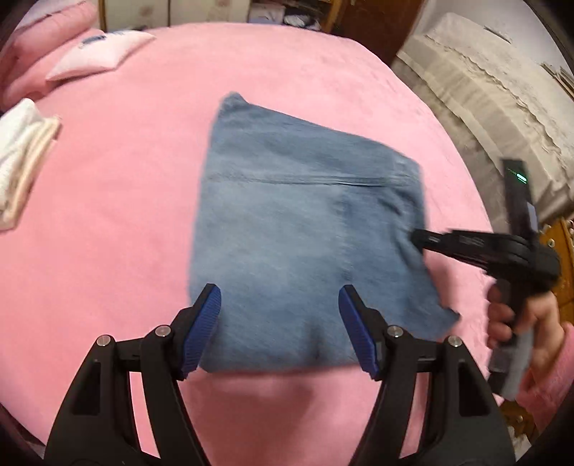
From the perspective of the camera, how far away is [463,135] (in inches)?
41.65

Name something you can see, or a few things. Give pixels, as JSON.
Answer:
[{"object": "beige cover", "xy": [484, 108]}, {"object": "pink bed cover", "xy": [108, 215]}, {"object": "pale pink pillow", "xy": [100, 54]}]
